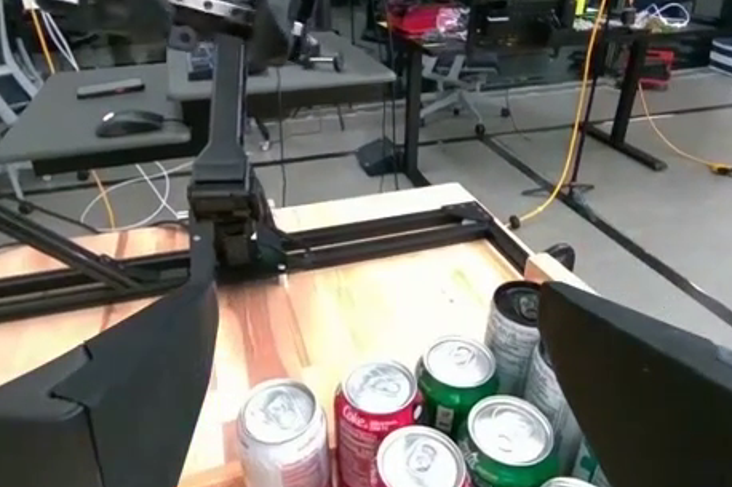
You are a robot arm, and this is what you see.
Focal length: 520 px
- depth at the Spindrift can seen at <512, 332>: 38.1 centimetres
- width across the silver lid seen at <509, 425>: 5.2 centimetres
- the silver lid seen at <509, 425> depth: 33.7 centimetres
